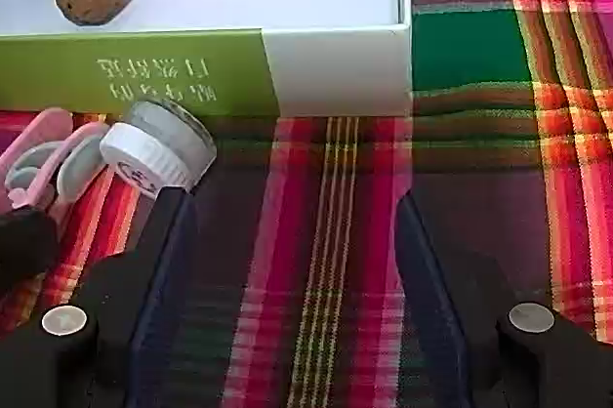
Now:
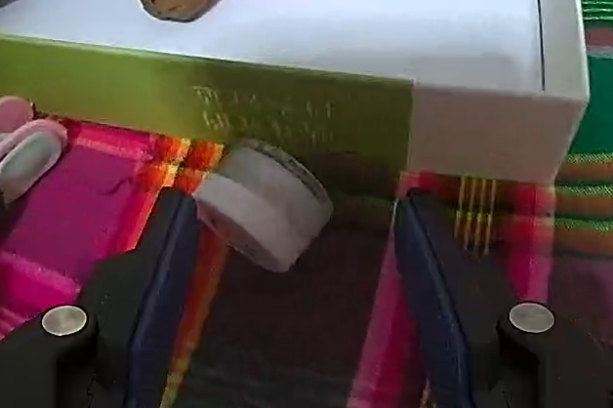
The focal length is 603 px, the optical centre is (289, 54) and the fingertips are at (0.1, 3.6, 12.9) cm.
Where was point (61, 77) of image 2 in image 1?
out of view
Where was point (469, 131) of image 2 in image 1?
[320, 70]
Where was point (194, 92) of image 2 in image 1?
[100, 66]
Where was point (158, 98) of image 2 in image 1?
[74, 78]
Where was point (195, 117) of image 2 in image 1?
[105, 91]
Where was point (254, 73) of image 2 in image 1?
[140, 42]
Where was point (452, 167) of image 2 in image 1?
[317, 108]
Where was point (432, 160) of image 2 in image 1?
[299, 103]
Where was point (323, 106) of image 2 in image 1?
[200, 64]
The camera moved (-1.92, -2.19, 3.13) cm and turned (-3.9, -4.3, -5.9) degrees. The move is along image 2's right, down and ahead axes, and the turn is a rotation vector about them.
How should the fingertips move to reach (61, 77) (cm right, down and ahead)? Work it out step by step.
Same point in image 1: out of view, so can't triangulate
Depth ≈ 15.0 cm
Right of the camera ≈ -6.0 cm
Down from the camera ≈ 0.6 cm
From the fingertips = (right, down, depth) − fingertips = (-6.0, 0.6, 15.0) − (0.1, 3.6, 12.9) = (-6.1, -3.0, 2.1) cm
Between the fingers? no
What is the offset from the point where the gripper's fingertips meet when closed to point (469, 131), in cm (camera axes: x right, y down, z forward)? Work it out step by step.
Same point in image 1: (320, 70)
Lens distortion: small
Corrected for the turn = (320, 70) rotated by (3.9, 4.3, 5.9) degrees = (366, 34)
Disparity in x = 366 − 469 = -103 px
Pixels from centre = 366 − 289 = 77 px
Depth = (focal length × move right − pixels from centre × move ahead) / disparity = (603 × (-1.92) − 77 × 3.13) / (-103) = (-1157.76 − 241.01) / (-103) = -1398.77 / (-103) = 13.6 cm
Right of the camera ≈ 4.2 cm
Down from the camera ≈ 1.8 cm
From the fingertips = (right, down, depth) − fingertips = (4.2, 1.8, 13.6) − (0.1, 3.6, 12.9) = (4.1, -1.8, 0.7) cm
Between the fingers? maybe
